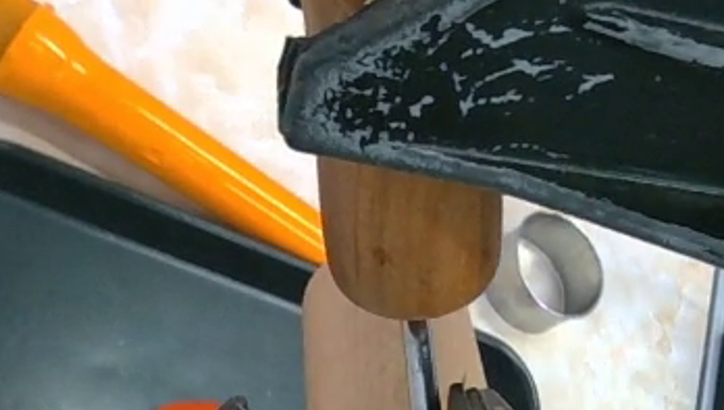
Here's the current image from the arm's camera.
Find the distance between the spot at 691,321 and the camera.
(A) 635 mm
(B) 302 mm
(A)
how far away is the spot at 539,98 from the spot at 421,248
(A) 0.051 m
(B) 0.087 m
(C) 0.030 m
(C)
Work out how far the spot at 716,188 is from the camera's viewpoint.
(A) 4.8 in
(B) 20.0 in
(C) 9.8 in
(A)
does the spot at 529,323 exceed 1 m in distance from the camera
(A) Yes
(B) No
(B)
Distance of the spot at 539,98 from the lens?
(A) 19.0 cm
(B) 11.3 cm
(B)
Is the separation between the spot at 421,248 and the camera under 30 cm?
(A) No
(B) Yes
(B)
